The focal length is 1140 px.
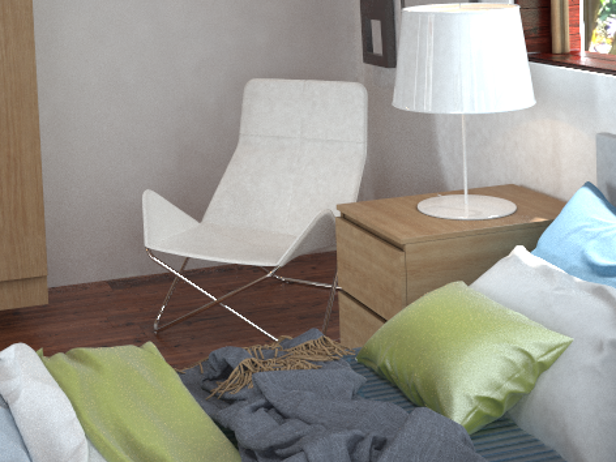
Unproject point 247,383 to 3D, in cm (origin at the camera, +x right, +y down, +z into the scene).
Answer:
(-13, 32, 256)

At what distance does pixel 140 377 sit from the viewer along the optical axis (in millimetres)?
2576

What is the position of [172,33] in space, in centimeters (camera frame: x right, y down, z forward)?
(-53, -77, 444)

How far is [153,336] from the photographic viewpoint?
3966 millimetres

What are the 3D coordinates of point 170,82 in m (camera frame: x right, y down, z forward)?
(-0.54, -0.58, 4.49)

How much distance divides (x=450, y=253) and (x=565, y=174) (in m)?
0.54

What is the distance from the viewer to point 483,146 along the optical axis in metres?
3.93

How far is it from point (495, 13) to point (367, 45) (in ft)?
4.69

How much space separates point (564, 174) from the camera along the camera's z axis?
139 inches

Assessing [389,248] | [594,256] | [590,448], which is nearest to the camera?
[590,448]

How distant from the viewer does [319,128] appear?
4.12 m

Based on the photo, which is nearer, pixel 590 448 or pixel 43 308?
pixel 590 448

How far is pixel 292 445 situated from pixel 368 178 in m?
2.73

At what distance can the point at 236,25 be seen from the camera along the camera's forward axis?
4.53 metres

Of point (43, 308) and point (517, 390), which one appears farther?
point (43, 308)

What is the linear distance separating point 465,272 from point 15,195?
150 centimetres

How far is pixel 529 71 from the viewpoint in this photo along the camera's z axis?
10.8 ft

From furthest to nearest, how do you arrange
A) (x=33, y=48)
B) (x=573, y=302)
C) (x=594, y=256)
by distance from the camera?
1. (x=33, y=48)
2. (x=594, y=256)
3. (x=573, y=302)

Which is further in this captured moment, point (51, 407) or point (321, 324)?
point (321, 324)

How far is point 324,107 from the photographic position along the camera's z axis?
13.5 feet

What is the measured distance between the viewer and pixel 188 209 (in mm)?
4635

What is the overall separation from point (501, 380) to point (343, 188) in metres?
1.61

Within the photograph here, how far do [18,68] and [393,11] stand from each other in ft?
4.94
